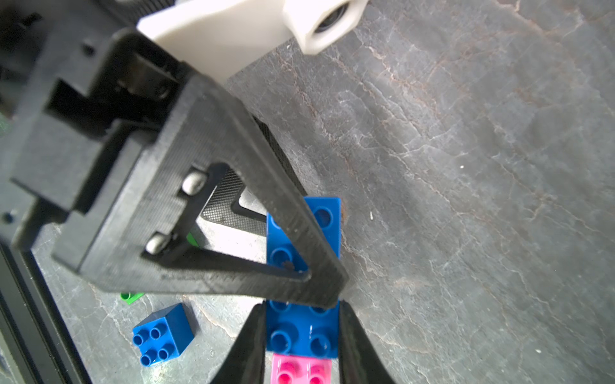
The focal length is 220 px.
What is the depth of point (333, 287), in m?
0.083
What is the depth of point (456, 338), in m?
0.163
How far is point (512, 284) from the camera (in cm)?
15.7
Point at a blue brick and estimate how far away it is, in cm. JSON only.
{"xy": [303, 332], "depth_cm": 8.9}
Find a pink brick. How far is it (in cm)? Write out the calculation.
Position in the image: (301, 369)
Edge pixels: (271, 368), (331, 371)
Size in pixels = √((331 - 271)² + (371 - 368)²) = 60 px
True size ≈ 2.6 cm
Depth = focal length · true size / size in pixels = 220 · 2.6 / 60 = 9.5 cm
